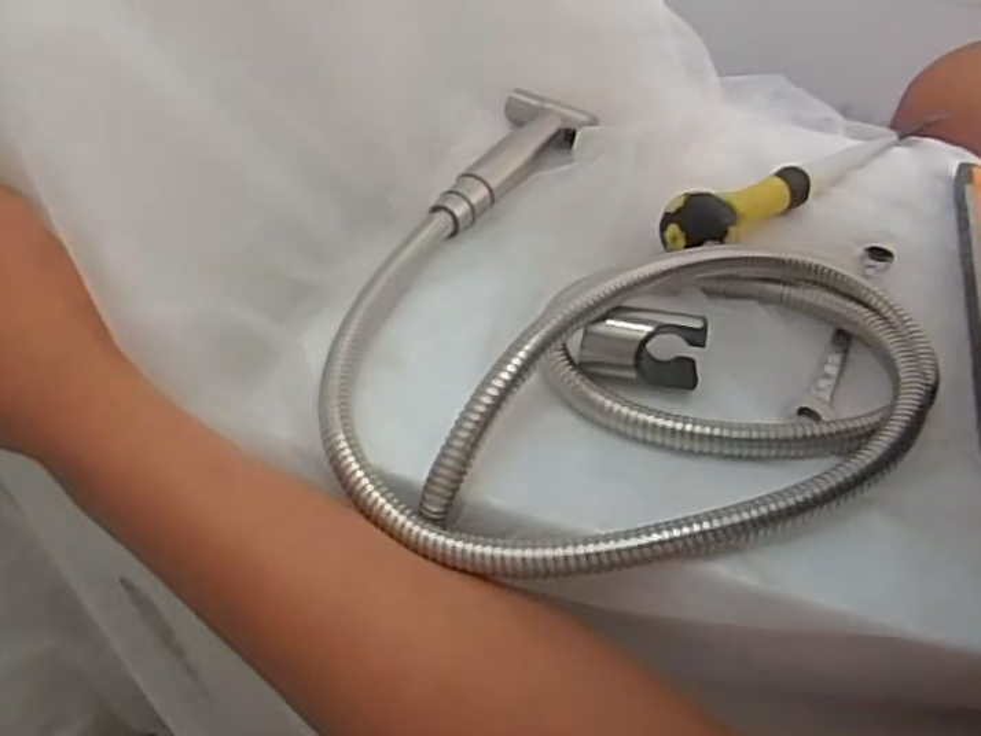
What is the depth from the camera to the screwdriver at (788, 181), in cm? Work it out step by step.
Edge pixels: (668, 203), (937, 121)
Actual span across the line of sight ~ 15.2 cm
Apparent span = sqrt((937 - 668)**2 + (203 - 121)**2) = 281 px
Focal length ~ 900 px
Depth = focal length * actual span / apparent span = 900 * 15.2 / 281 = 48.7 cm
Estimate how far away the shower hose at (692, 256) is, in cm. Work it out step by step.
Edge pixels: (325, 360), (937, 356)
Actual span across the line of sight ~ 27.0 cm
Apparent span = sqrt((937 - 325)**2 + (360 - 356)**2) = 612 px
Depth = focal length * actual span / apparent span = 900 * 27.0 / 612 = 39.7 cm
